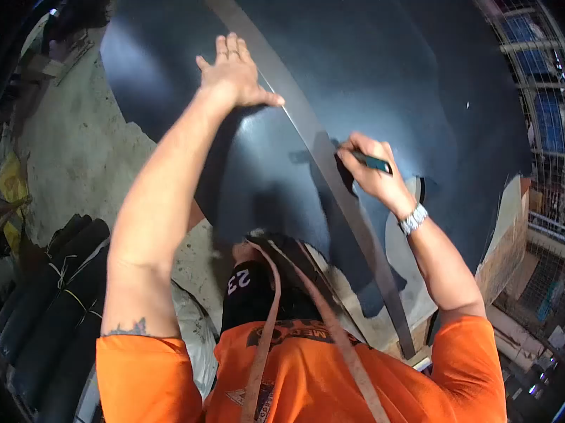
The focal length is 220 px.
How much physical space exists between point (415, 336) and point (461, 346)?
652 mm

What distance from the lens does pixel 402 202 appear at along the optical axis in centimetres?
28.3

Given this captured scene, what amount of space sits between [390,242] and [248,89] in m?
0.44

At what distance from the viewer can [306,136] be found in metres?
0.36

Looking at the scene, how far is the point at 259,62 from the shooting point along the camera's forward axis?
0.32 meters

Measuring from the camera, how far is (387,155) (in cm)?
29.0

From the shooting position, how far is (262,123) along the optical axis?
1.162ft

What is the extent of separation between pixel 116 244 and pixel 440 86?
0.70 metres

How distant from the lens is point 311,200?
399 mm

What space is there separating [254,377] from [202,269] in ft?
4.06

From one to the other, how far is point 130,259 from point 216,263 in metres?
1.20

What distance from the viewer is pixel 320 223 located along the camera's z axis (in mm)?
416

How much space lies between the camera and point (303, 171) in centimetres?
38.4

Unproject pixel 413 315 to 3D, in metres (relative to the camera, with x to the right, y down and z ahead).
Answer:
(0.429, 0.337, 0.555)

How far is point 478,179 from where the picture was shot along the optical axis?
447 millimetres

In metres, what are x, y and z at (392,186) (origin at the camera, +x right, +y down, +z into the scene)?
(0.160, -0.037, 0.287)

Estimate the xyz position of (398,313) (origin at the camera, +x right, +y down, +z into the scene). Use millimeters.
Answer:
(350, 308, 534)

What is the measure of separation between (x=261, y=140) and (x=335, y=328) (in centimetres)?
31.5
